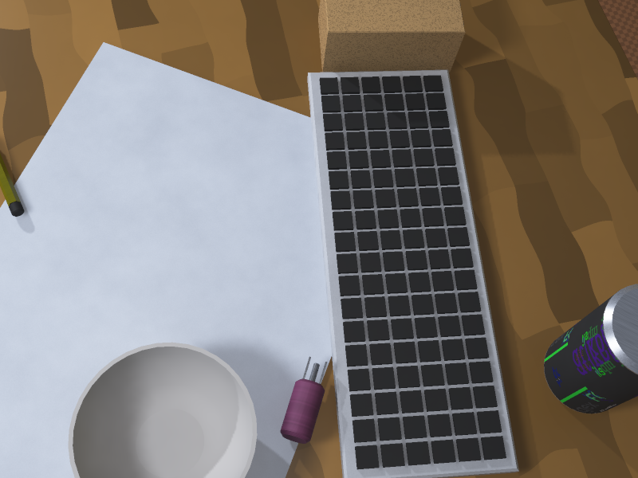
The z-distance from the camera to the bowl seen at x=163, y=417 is 57 cm.
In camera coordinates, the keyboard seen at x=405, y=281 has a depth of 62 cm.
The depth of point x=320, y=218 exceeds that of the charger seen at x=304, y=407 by 9 cm.
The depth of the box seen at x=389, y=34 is 66 cm.
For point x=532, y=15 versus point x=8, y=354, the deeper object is point x=532, y=15.
